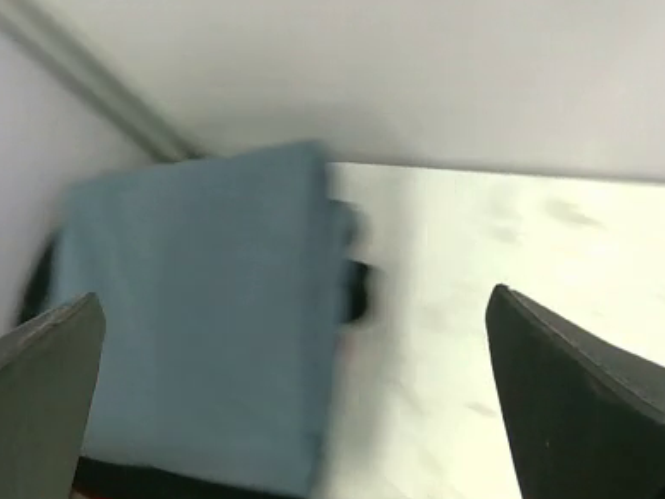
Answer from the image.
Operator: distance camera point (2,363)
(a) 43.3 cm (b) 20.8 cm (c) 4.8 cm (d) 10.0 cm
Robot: d
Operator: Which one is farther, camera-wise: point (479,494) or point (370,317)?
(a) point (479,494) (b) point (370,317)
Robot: b
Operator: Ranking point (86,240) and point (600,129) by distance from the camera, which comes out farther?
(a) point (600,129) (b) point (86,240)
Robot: b
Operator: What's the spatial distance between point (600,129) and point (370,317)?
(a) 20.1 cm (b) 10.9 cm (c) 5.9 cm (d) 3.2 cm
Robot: a
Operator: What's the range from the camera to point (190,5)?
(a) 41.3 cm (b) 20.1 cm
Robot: a
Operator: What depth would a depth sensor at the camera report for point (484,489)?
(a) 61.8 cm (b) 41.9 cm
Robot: b
